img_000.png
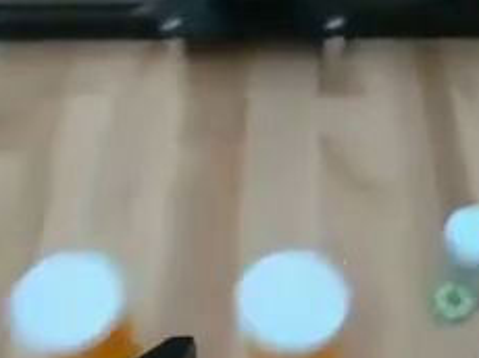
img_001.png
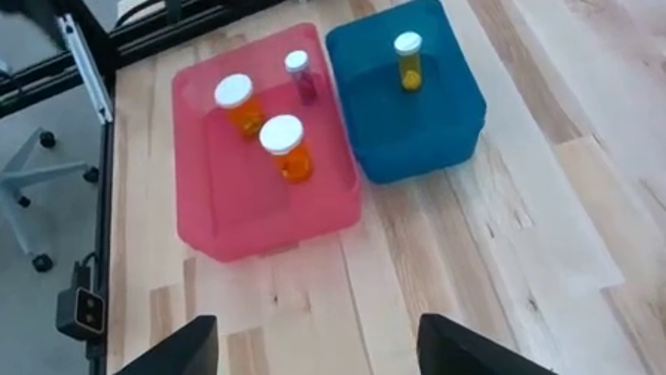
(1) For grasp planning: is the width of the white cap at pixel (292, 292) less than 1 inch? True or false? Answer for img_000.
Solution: False.
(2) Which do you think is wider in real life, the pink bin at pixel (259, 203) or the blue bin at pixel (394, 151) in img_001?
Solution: The pink bin.
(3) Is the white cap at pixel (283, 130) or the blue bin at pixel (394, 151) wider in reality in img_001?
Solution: The blue bin.
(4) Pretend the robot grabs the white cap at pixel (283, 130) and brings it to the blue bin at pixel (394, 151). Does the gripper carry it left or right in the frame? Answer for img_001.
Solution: Right.
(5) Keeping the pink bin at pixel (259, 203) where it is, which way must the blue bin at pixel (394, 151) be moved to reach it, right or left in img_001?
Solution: Left.
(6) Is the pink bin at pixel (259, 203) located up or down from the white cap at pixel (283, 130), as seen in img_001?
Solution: Down.
